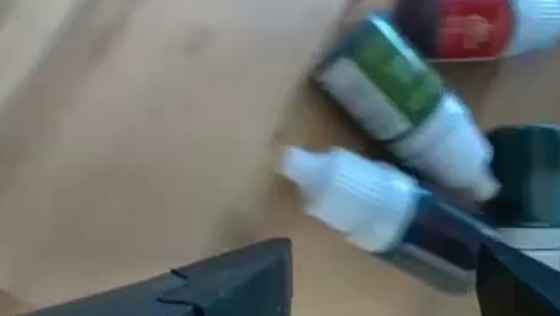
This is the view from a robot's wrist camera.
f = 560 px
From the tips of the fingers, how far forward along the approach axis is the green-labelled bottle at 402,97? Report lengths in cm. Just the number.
1.4
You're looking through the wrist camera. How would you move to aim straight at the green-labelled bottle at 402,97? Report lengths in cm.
right 0.2; up 2.9
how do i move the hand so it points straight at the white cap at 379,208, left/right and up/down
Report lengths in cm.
left 0.3; up 1.0
